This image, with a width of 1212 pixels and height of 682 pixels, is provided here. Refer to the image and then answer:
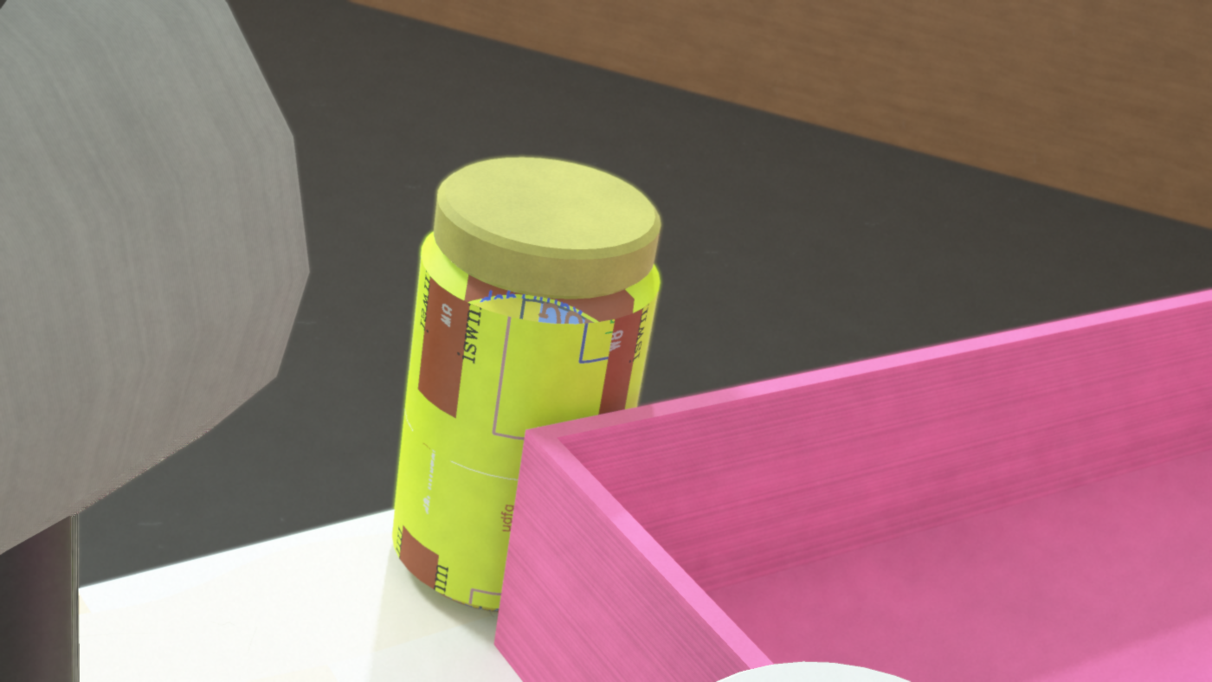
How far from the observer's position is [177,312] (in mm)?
235

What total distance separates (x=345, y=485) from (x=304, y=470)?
53 mm

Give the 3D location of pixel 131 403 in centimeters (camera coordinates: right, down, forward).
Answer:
(-6.8, 0.9, 23.4)

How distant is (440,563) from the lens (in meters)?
0.482

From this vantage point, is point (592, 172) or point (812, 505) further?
point (812, 505)

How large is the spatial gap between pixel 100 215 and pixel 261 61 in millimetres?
2811

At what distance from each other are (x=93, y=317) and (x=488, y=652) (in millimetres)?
274

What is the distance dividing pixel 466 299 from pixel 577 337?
0.032 m

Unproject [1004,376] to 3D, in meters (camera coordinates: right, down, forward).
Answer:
(0.131, 0.012, 0.539)

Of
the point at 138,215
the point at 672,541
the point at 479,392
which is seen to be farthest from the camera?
the point at 672,541

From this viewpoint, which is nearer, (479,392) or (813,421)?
(479,392)

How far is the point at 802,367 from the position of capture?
7.351 feet

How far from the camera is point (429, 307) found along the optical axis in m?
0.454

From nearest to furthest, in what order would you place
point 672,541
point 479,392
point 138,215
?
point 138,215
point 479,392
point 672,541

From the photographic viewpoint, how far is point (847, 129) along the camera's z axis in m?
3.057

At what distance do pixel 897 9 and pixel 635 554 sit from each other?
265.9cm

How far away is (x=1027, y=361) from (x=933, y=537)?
6.8 centimetres

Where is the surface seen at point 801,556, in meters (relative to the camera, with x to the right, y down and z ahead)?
(0.063, 0.069, 0.528)

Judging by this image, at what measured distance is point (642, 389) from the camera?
212.4 centimetres

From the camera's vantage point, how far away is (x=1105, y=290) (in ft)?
8.570

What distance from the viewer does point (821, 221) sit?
2681mm

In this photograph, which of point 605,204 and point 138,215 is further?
point 605,204

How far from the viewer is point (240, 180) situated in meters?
0.243
